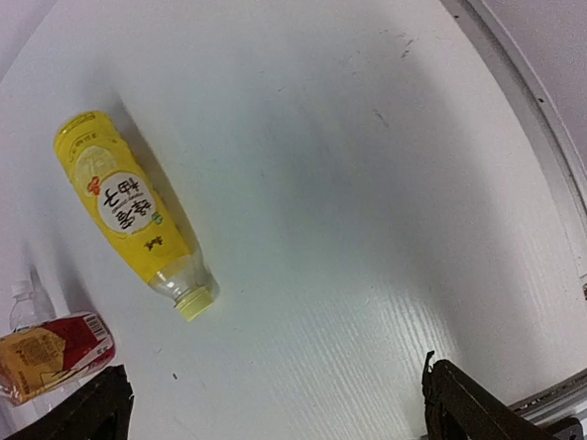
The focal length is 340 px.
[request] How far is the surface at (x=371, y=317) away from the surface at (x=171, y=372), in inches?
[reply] That's roughly 8.4 inches.
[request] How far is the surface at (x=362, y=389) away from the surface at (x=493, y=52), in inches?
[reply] That's roughly 11.1 inches.
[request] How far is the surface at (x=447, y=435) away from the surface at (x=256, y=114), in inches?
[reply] That's roughly 9.9 inches.
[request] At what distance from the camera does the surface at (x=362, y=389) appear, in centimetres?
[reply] Its depth is about 24.8 centimetres.
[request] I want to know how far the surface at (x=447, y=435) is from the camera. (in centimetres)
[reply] Somewhere near 8.0 centimetres.
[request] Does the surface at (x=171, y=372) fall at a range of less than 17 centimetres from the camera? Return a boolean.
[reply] False
